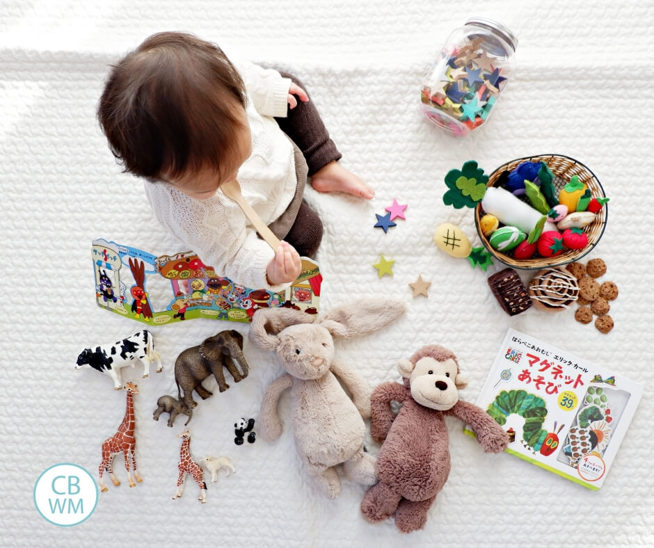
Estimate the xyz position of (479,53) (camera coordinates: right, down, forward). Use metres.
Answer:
(0.28, -0.41, 0.99)

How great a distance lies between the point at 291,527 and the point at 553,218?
74 cm

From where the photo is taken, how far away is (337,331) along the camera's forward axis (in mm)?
969

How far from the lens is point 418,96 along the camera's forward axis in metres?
1.05

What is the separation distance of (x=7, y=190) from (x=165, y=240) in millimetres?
330

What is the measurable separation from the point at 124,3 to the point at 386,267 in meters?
0.75

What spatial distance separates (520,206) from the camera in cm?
95

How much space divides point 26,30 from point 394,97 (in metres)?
0.75

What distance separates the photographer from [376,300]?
0.99 m

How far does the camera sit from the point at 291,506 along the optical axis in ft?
3.23

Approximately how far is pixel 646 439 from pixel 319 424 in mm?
620

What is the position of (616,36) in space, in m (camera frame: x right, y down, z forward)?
(0.57, -0.47, 1.04)

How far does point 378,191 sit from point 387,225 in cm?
7

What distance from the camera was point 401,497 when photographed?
95 cm

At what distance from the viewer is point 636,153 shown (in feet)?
3.38

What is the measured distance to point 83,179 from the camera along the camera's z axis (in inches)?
40.5

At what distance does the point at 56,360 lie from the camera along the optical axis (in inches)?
39.8

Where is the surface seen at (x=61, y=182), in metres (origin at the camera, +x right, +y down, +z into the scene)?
(-0.52, -0.18, 1.03)
